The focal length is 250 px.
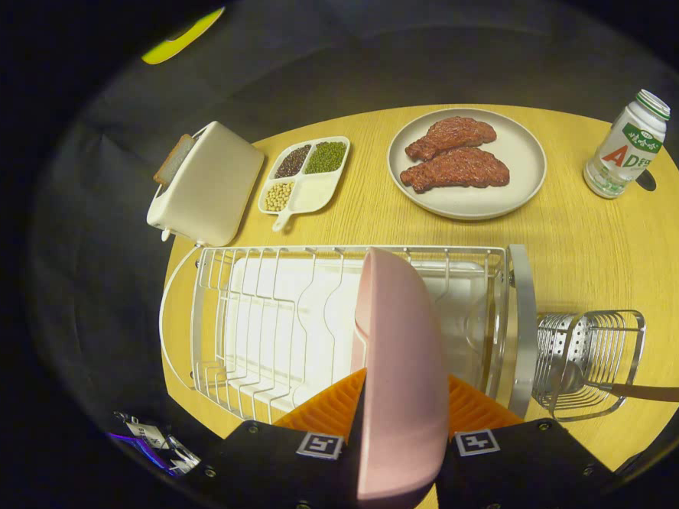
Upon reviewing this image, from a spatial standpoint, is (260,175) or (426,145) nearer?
(426,145)

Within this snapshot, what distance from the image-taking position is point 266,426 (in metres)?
0.069

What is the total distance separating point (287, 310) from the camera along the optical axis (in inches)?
12.54

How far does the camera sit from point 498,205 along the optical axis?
237 mm

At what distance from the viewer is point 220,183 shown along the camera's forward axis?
1.269 feet

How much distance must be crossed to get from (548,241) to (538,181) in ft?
0.270

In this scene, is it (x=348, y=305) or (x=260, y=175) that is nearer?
(x=348, y=305)

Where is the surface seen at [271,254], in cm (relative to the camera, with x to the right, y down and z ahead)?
(-10.0, -0.1, 36.1)

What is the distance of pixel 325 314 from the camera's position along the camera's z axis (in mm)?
289

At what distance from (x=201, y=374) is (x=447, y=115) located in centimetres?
57.8

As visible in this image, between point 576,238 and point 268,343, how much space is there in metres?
0.414

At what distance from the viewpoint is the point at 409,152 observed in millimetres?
304

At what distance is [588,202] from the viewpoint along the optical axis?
0.183m

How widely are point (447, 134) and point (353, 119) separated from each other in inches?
8.26

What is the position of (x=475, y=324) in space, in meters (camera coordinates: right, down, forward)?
(0.128, 0.077, 0.204)

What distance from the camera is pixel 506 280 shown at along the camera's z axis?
14.9cm

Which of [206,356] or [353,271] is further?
[206,356]

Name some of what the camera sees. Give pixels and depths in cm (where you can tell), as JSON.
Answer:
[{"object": "white bottle", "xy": [626, 144]}, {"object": "pink plate", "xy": [398, 368]}, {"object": "white wire dish rack", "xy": [270, 324]}, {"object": "small wire basket", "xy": [592, 354]}, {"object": "round wooden table", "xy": [592, 248], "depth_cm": 16.9}, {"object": "white toaster", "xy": [206, 182], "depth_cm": 35.9}]
